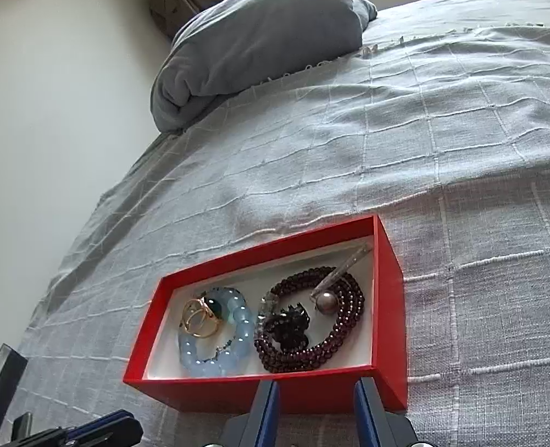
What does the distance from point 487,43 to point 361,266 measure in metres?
0.507

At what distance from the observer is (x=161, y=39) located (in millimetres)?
1966

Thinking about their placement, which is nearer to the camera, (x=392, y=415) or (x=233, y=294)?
(x=392, y=415)

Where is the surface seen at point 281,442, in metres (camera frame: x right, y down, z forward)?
(0.001, 0.124, 0.166)

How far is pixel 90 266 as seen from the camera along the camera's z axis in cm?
58.3

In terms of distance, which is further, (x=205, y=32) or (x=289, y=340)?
(x=205, y=32)

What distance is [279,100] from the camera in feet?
2.061

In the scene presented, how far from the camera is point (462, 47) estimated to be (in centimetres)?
44.9

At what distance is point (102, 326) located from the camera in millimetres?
400

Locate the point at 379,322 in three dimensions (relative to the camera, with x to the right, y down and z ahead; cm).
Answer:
(4.4, 4.1, 13.2)

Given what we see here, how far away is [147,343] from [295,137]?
1.079ft

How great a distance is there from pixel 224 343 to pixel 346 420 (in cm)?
8.8

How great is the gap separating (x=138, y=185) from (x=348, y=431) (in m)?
0.657

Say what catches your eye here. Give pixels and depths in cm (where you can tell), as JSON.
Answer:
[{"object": "gold ring", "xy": [201, 323]}, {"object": "folded grey duvet", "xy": [261, 37], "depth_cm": 69.3}, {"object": "light blue bead bracelet", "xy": [217, 361]}, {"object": "red box", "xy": [390, 301]}, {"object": "dark red bead bracelet", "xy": [316, 350]}]

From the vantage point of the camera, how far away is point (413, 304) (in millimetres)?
189

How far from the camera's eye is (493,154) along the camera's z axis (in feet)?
0.785

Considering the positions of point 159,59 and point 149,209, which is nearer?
point 149,209

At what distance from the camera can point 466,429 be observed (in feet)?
0.386
